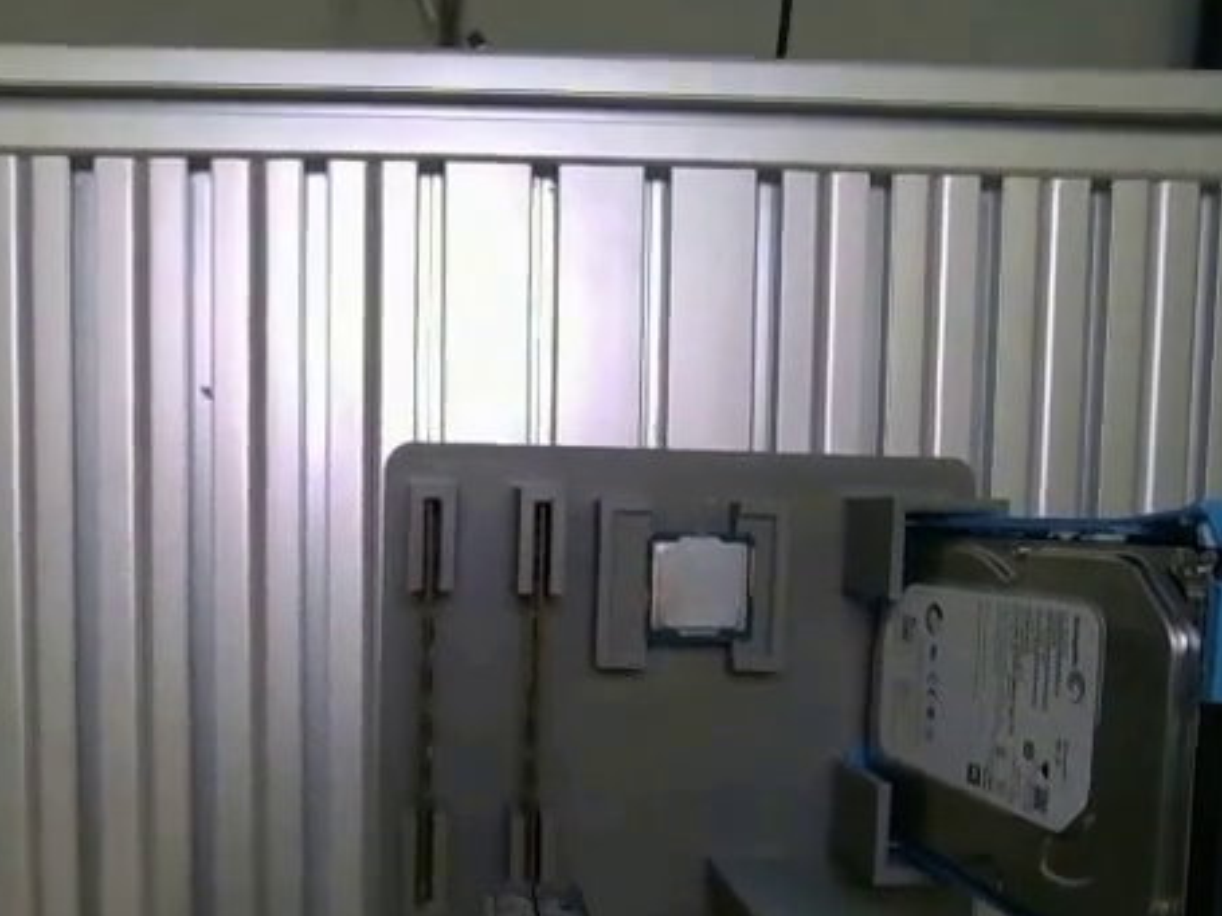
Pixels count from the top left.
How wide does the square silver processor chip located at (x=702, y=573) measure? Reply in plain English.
For the square silver processor chip located at (x=702, y=573), the width is 0.03 meters.
